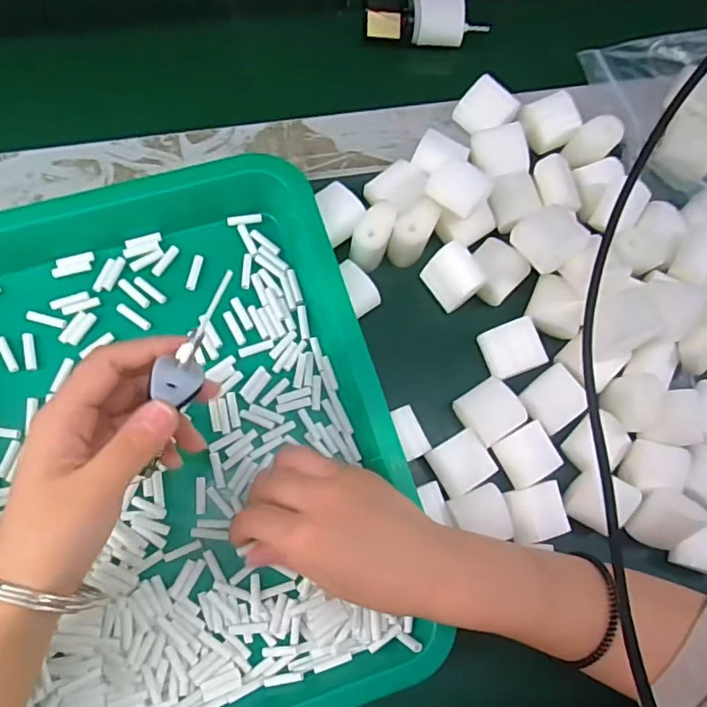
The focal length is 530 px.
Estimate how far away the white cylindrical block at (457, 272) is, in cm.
34.7
